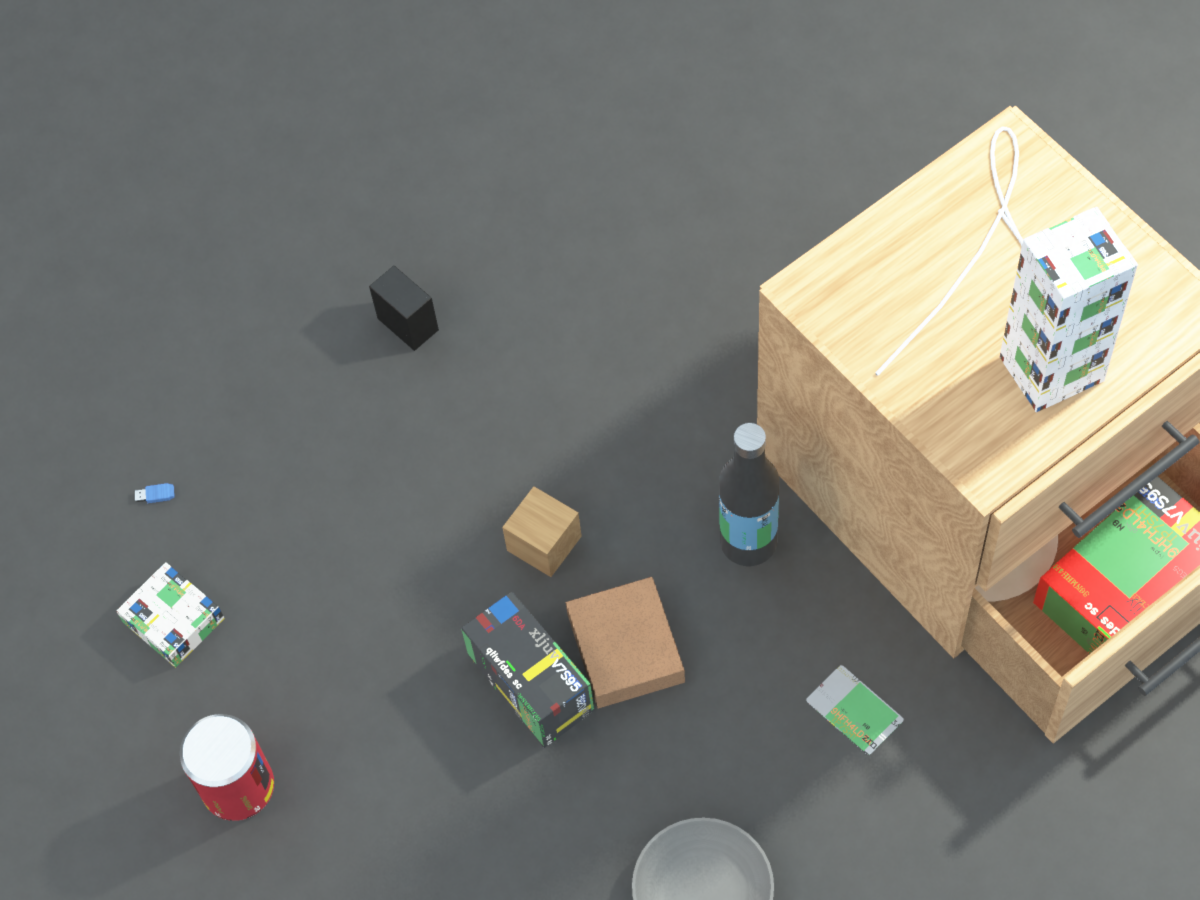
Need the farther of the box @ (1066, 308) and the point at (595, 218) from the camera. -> point at (595, 218)
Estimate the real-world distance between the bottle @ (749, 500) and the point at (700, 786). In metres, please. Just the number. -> 0.29
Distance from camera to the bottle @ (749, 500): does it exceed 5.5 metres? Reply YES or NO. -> NO
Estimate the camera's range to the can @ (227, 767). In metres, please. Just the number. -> 2.22
